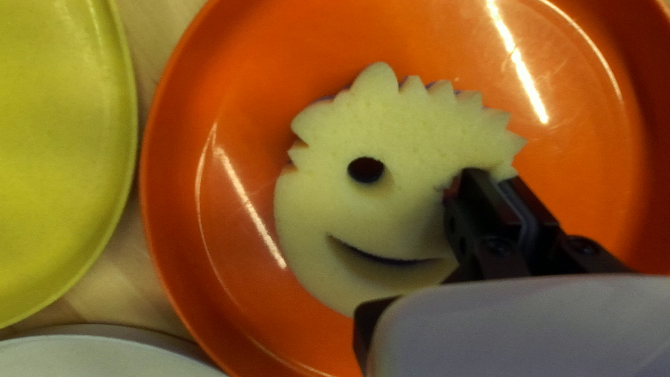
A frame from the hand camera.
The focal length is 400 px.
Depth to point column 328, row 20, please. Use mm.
173 millimeters.

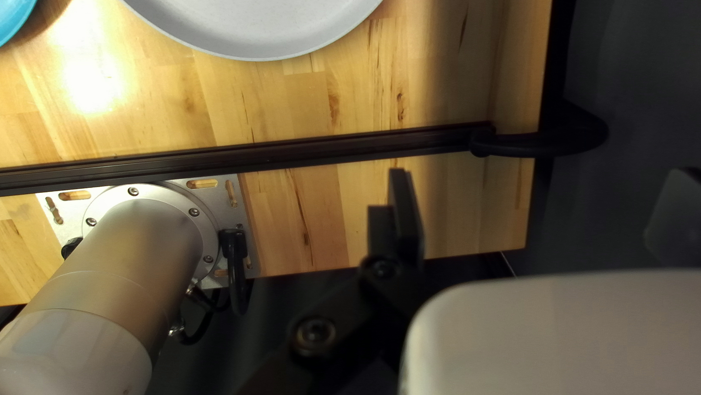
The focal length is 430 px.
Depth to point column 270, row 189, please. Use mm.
412 millimeters.

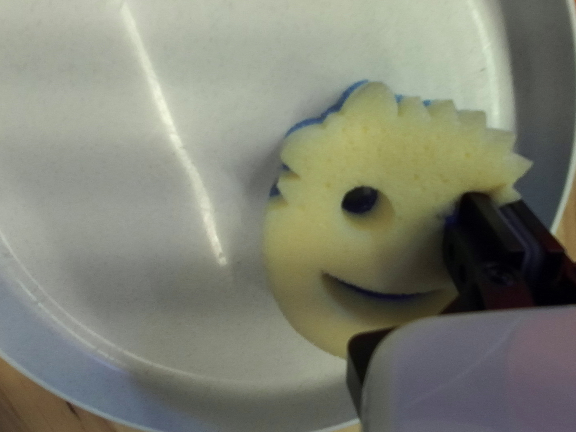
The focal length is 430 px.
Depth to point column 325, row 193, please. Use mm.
146 millimeters.

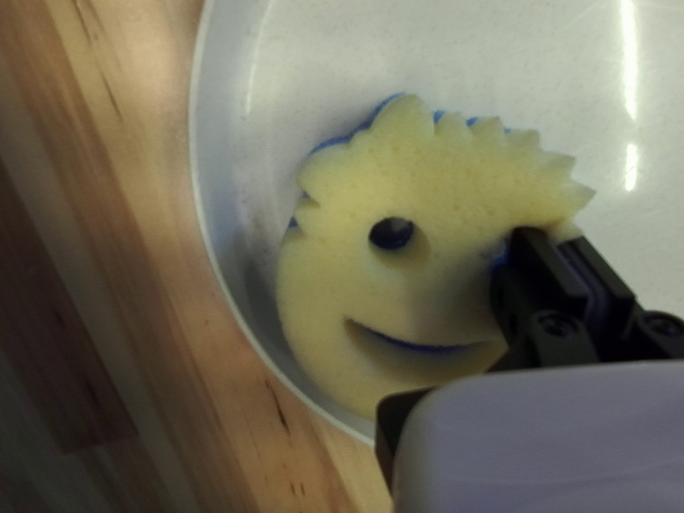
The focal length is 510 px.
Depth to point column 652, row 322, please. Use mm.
112 millimeters.

